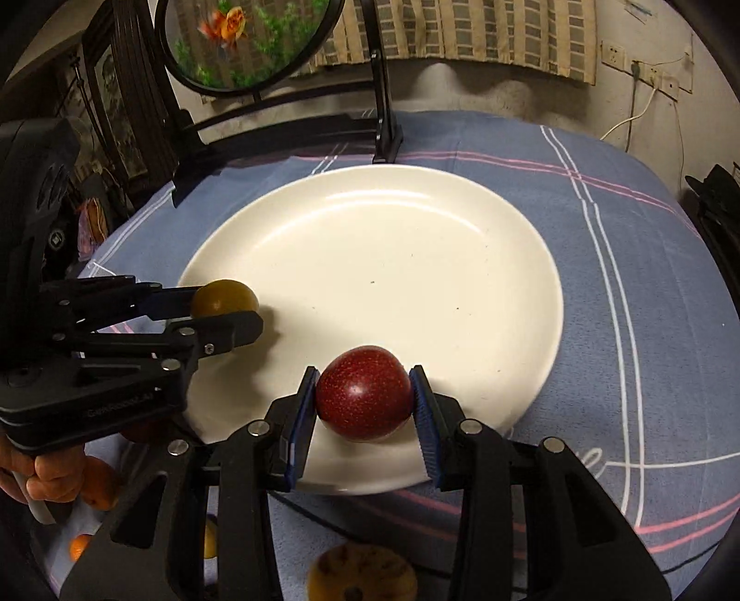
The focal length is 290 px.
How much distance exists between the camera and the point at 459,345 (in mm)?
151

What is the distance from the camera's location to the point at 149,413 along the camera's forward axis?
67mm

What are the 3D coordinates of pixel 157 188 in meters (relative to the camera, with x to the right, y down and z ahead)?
(-1.113, -0.606, 1.125)

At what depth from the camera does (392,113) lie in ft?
0.963

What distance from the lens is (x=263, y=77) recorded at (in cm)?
26.5

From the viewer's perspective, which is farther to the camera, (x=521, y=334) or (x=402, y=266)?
(x=402, y=266)

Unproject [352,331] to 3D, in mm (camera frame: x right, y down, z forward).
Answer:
(-8, 17, 168)

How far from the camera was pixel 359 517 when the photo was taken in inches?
4.12

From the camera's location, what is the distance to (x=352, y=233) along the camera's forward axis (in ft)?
0.730

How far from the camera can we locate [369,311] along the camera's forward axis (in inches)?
6.92

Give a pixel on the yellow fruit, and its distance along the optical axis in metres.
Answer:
(225,297), 0.144 metres

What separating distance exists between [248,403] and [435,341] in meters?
0.112

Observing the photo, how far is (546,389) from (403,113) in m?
0.484

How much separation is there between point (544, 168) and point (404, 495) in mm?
324

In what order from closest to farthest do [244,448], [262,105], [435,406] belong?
[244,448], [435,406], [262,105]

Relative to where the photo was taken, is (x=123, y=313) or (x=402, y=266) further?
(x=402, y=266)

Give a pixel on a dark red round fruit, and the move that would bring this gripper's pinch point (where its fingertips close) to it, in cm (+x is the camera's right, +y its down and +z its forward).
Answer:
(363, 392), offset (-0.2, -0.6, -3.7)

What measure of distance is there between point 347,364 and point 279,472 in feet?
0.155

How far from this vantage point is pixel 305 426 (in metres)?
0.087
